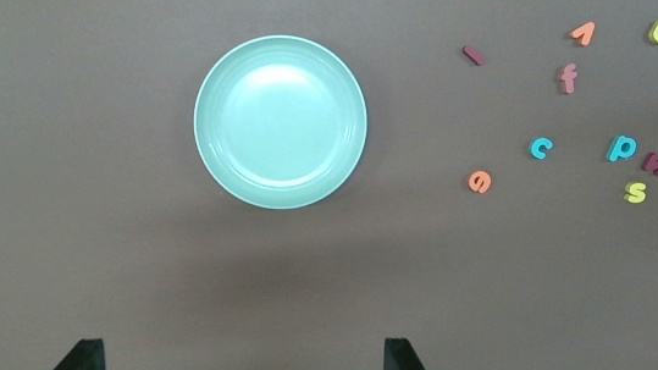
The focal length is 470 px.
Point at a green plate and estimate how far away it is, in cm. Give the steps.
Position in the image: (278, 123)
Edges: (193, 122), (366, 122)
Size in pixels = 366 - 193 = 173 px
Physical size ≈ 19.7 cm
Distance = focal length × physical size / size in pixels = 470 × 19.7 / 173 = 53.5 cm
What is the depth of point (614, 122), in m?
0.55
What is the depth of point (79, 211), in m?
0.59
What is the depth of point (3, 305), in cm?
61.1
